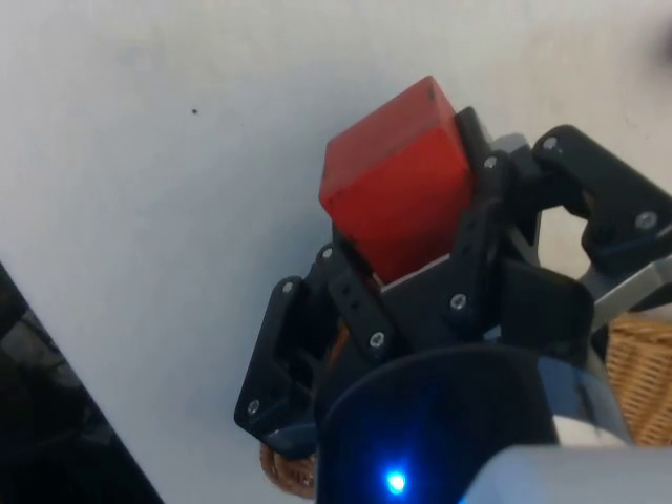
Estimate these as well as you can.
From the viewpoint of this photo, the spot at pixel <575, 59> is 0.324 metres away.
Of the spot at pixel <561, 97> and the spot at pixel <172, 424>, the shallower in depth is the spot at pixel <561, 97>.
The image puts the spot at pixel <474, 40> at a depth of 0.323 metres.
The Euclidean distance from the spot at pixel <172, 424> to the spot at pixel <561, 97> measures 0.359 metres.
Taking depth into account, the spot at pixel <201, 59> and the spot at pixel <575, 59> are 0.192 metres apart.
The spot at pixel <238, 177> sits 0.376 metres from the camera.
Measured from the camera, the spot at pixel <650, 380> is 0.414 metres away.
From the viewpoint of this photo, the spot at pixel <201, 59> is 0.339 metres away.
